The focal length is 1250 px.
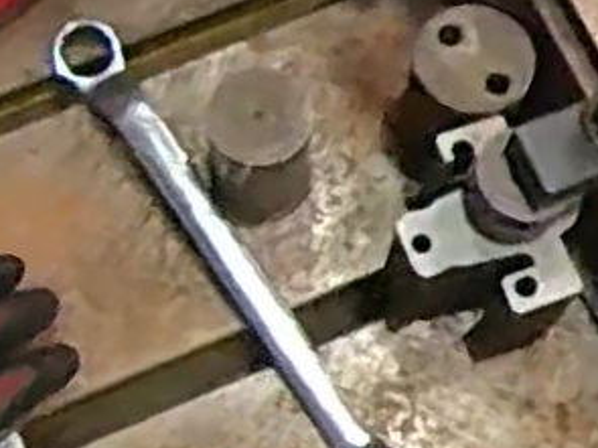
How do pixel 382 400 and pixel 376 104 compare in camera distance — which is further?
pixel 376 104

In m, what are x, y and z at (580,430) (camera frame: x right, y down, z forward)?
(0.121, 0.089, 0.537)

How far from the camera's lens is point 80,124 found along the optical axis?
0.577m

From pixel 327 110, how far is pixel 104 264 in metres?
0.127

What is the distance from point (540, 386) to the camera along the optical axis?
1.782ft

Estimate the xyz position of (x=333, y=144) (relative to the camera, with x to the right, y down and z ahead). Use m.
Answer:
(0.016, -0.036, 0.584)

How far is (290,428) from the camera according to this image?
535 millimetres

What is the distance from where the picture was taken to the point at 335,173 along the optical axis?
57.8 centimetres

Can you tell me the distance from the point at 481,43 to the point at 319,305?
0.436 ft

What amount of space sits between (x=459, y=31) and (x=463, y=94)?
0.038 meters

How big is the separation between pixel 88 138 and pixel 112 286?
0.073 metres

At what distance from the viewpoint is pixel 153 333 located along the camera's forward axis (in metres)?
0.548

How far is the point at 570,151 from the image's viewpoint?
478 millimetres

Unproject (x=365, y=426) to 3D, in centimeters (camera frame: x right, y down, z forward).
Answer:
(2.9, 8.7, 53.3)

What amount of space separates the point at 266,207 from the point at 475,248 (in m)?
0.108

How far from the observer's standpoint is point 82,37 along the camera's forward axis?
583mm

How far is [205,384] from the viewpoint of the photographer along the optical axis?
543 millimetres

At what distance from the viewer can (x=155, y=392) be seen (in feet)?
1.777

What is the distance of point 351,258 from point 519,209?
0.105 meters
